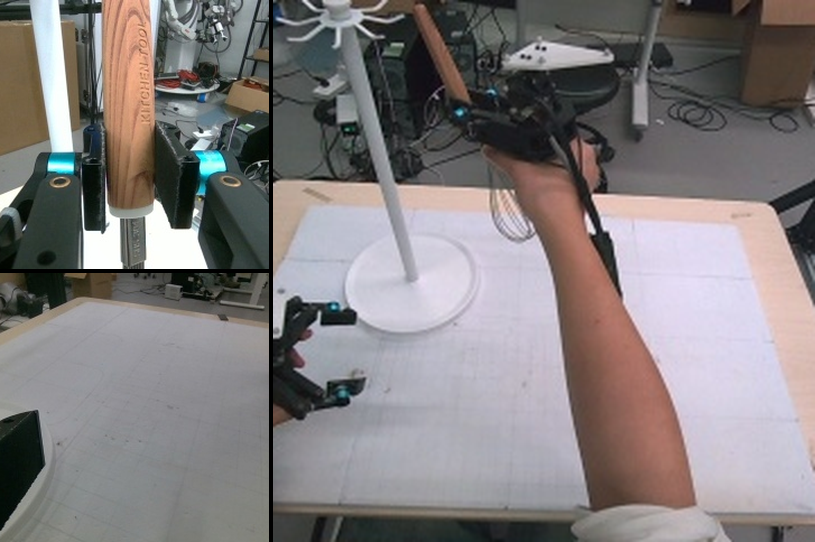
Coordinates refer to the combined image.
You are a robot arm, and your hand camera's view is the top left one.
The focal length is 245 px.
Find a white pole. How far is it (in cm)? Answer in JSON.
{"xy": [52, 78], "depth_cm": 20.0}
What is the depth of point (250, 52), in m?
2.79
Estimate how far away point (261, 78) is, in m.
2.52
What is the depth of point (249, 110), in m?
2.22
